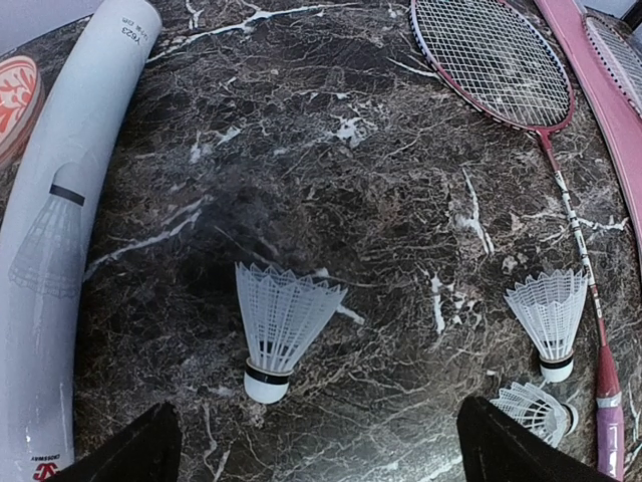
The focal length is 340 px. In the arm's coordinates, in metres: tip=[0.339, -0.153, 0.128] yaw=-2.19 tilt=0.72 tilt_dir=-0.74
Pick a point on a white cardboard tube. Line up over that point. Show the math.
White cardboard tube: at (45, 231)
Where the gripper would land: (301, 384)
Error right in the image ≈ -0.153 m
Error up in the image ≈ 0.081 m
Image right, in the arm's axes = (cos(yaw), sin(yaw)) = (cos(-2.19), sin(-2.19)) = (-0.580, -0.814)
Image up, in the arm's axes = (-sin(yaw), cos(yaw)) = (0.814, -0.580)
Move = error right × image right + error up × image up = -0.153 × (-0.580, -0.814) + 0.081 × (0.814, -0.580) = (0.155, 0.078) m
New position = tip + move = (0.339, -0.153) + (0.155, 0.078) = (0.494, -0.075) m
Distance to move = √(0.155² + 0.078²) = 0.174 m
Lined up before moving (within 0.02 m)? 0.174 ≥ 0.02, so no
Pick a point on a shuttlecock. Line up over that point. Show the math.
Shuttlecock: at (286, 308)
Where the gripper would land: (301, 384)
Error right in the image ≈ -0.009 m
Error up in the image ≈ 0.044 m
Image right, in the arm's axes = (cos(yaw), sin(yaw)) = (cos(-2.19), sin(-2.19)) = (-0.580, -0.814)
Image up, in the arm's axes = (-sin(yaw), cos(yaw)) = (0.814, -0.580)
Move = error right × image right + error up × image up = -0.009 × (-0.580, -0.814) + 0.044 × (0.814, -0.580) = (0.041, -0.018) m
New position = tip + move = (0.339, -0.153) + (0.041, -0.018) = (0.380, -0.171) m
Distance to move = √(0.041² + (-0.018)²) = 0.045 m
Lined up before moving (within 0.02 m)? 0.045 ≥ 0.02, so no
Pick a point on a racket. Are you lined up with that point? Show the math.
Racket: at (479, 44)
Where the gripper would land: (301, 384)
Error right in the image ≈ 0.192 m
Error up in the image ≈ 0.313 m
Image right, in the arm's axes = (cos(yaw), sin(yaw)) = (cos(-2.19), sin(-2.19)) = (-0.580, -0.814)
Image up, in the arm's axes = (-sin(yaw), cos(yaw)) = (0.814, -0.580)
Move = error right × image right + error up × image up = 0.192 × (-0.580, -0.814) + 0.313 × (0.814, -0.580) = (0.143, -0.338) m
New position = tip + move = (0.339, -0.153) + (0.143, -0.338) = (0.482, -0.491) m
Distance to move = √(0.143² + (-0.338)²) = 0.367 m
Lined up (within 0.02 m)? 0.367 ≥ 0.02, so no
